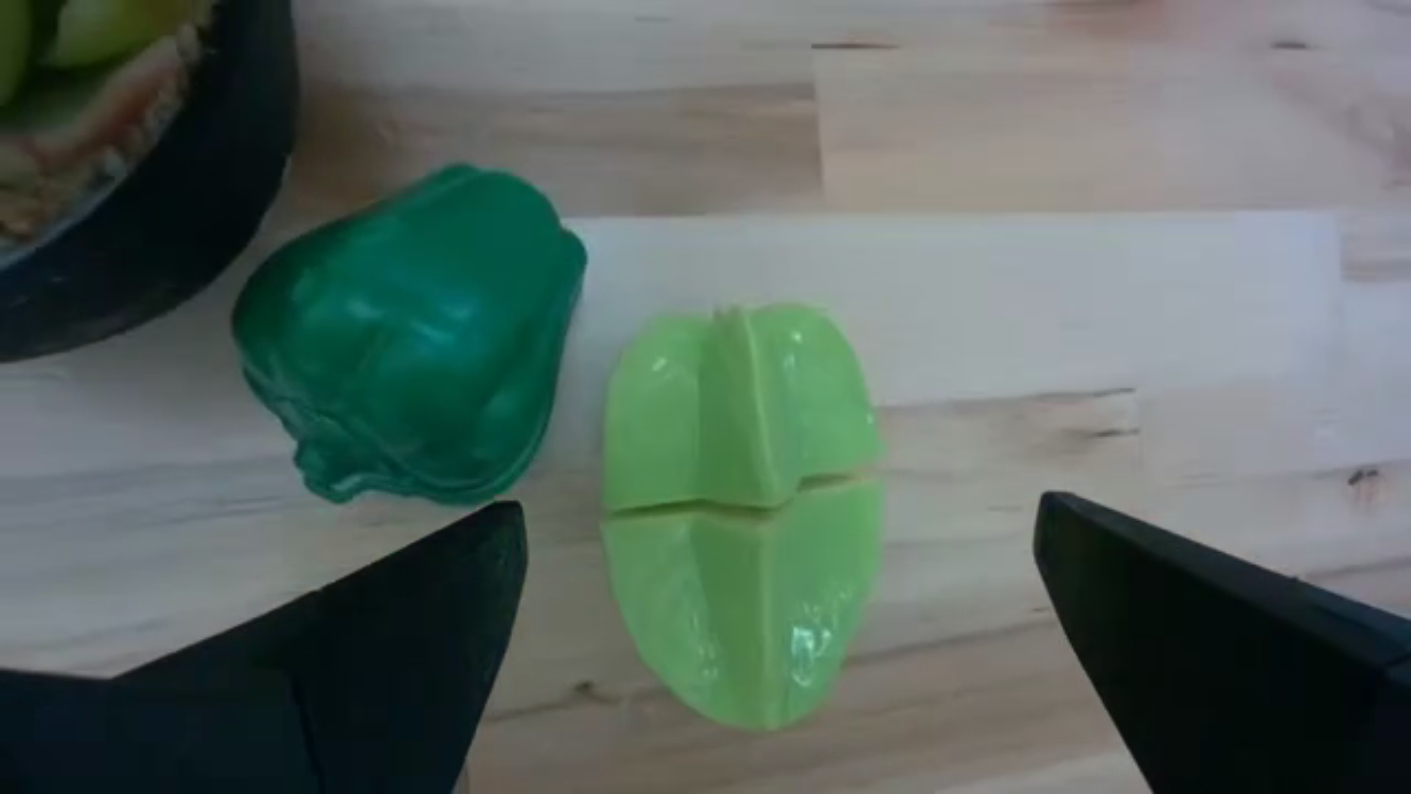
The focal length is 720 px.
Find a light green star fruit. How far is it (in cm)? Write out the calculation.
Position in the image: (746, 512)
Edges: (741, 307), (741, 726)
Apparent size = 726 - 307 = 419 px
True size ≈ 7.4 cm
Distance = focal length * true size / apparent size = 720 * 7.4 / 419 = 12.7 cm
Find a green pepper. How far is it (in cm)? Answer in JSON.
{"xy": [415, 331], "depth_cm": 10.0}
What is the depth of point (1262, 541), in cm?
18.3
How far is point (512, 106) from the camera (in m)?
0.14
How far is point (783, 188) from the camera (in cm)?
15.8
